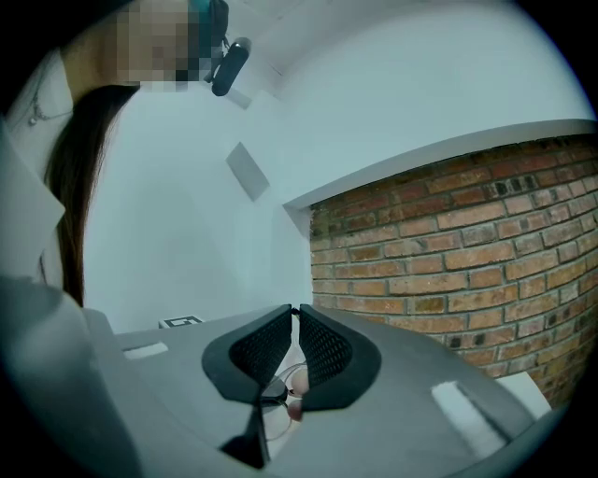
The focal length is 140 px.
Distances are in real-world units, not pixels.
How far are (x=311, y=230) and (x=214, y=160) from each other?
0.570m

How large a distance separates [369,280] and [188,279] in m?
0.633

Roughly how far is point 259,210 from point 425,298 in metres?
0.698

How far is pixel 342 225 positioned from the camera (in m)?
0.556

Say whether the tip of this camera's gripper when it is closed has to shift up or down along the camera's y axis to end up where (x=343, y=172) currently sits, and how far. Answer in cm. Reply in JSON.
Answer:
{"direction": "up", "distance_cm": 25.2}

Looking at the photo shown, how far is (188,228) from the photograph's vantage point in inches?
17.41

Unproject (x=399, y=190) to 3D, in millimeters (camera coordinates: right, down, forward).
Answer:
(349, -159, 420)

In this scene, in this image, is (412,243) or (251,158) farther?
(251,158)

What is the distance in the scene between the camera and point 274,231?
544 millimetres

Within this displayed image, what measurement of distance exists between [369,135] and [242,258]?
2.099 ft

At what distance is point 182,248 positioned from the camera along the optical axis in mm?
416

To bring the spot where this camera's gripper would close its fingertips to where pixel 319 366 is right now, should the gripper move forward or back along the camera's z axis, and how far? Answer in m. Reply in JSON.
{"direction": "back", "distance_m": 0.035}

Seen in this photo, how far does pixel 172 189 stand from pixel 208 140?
324 mm

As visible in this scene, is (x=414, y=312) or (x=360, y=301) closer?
(x=414, y=312)

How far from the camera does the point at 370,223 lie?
47.9 cm

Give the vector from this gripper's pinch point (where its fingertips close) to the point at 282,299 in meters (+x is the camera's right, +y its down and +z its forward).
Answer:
(-0.057, 0.186, 0.396)

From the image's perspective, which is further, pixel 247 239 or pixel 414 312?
pixel 247 239

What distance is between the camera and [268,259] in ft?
1.681

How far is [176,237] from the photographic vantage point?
1.331 feet

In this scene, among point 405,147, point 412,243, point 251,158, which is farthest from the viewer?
point 251,158

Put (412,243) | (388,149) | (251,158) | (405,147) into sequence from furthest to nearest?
(251,158), (412,243), (388,149), (405,147)

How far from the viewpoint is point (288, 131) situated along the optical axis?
0.635m

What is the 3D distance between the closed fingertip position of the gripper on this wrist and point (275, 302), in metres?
0.428

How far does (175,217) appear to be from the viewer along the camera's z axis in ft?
1.355

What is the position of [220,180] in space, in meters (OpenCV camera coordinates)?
(-0.356, -0.249, 0.557)

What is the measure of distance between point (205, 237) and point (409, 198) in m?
0.749

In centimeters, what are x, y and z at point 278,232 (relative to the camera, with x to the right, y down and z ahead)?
(-8.3, -1.3, 55.8)
